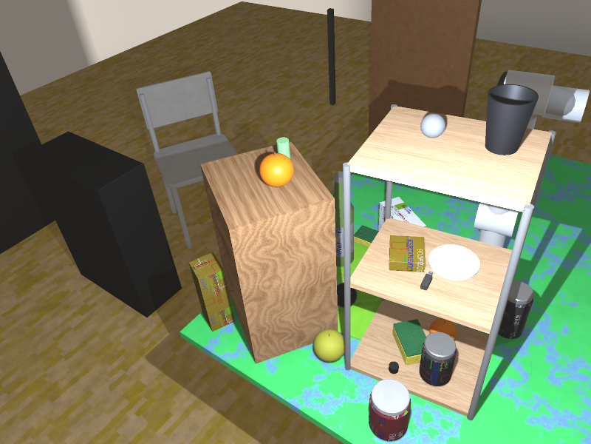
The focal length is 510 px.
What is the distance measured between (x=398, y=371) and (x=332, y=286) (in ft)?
0.837

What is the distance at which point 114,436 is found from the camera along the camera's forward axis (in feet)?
6.876

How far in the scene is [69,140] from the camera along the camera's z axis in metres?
2.426

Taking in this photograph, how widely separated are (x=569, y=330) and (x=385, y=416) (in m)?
0.574

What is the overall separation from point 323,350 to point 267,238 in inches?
13.58

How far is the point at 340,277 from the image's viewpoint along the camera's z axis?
145.7cm

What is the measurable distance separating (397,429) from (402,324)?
273 mm

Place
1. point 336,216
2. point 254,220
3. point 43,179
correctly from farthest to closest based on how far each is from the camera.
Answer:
1. point 43,179
2. point 336,216
3. point 254,220

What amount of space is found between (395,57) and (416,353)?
1.772 metres

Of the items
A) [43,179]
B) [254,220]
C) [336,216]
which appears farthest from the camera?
[43,179]

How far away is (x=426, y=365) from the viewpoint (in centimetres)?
112.1

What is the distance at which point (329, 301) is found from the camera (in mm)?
1210

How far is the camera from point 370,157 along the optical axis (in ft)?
2.843

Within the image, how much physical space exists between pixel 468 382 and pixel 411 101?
1.772m

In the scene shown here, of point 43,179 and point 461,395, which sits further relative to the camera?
point 43,179

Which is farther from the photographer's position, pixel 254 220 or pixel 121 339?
pixel 121 339

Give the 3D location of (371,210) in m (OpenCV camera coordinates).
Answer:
(0.255, -0.038, 1.688)

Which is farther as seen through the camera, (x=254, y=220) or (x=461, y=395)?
(x=461, y=395)

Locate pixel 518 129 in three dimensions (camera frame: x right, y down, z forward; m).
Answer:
(0.356, -0.147, 0.807)

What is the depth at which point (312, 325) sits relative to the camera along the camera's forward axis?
1239mm

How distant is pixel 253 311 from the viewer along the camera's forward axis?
3.718 ft

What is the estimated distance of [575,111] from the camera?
131.0 centimetres

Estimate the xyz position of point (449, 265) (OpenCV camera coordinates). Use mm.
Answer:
(318, 89, 1044)
